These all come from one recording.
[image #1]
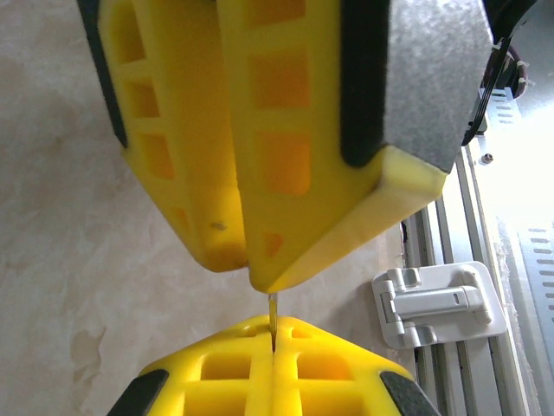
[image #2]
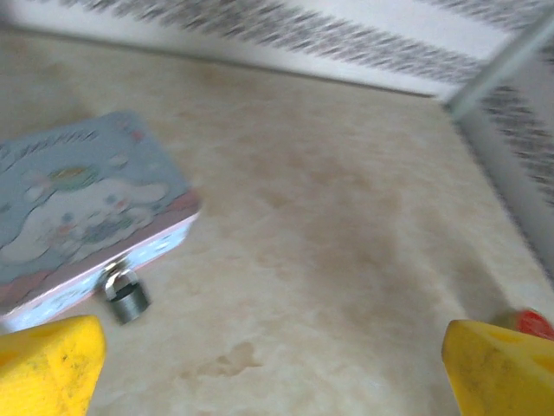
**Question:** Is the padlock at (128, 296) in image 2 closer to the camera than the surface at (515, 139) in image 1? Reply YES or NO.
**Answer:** YES

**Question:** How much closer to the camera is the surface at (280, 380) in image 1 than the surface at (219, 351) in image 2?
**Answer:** 0.266 m

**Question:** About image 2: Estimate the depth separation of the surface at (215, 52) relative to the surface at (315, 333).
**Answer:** approximately 0.156 m

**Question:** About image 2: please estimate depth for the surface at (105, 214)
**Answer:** approximately 0.274 m

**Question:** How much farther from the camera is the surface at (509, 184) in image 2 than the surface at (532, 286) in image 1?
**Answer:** 0.404 m

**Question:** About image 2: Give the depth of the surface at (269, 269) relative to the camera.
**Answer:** approximately 0.393 m

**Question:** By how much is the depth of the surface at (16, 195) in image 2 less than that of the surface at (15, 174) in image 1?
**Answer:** 0.088 m

